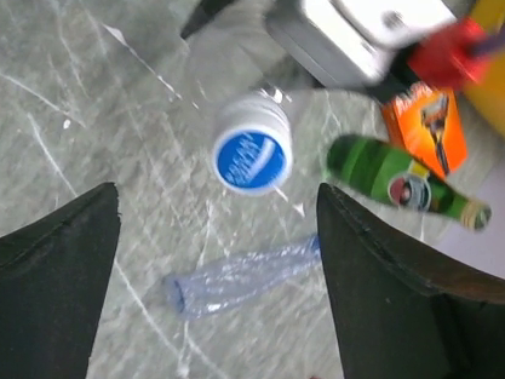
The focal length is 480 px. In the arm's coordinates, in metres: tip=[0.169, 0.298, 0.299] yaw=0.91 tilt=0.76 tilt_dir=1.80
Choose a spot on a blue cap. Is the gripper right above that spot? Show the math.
Blue cap: at (252, 156)
Spot straight below the gripper: (47, 65)
Offset right in the picture ≈ 0.023 m
Offset up in the picture ≈ 0.004 m
Picture right, in the arm's axes = (cos(yaw), sin(yaw)) = (cos(0.91), sin(0.91)) = (0.614, 0.790)
Picture up, in the arm's axes = (-sin(yaw), cos(yaw)) = (-0.790, 0.614)
Move = offset right × picture right + offset up × picture up = 0.023 × (0.614, 0.790) + 0.004 × (-0.790, 0.614) = (0.011, 0.021) m
Target = tip + move = (0.169, 0.298) + (0.011, 0.021) = (0.180, 0.319) m
Distance to move = √(0.011² + 0.021²) = 0.024 m
Lined up (within 0.02 m)? 0.024 ≥ 0.02, so no
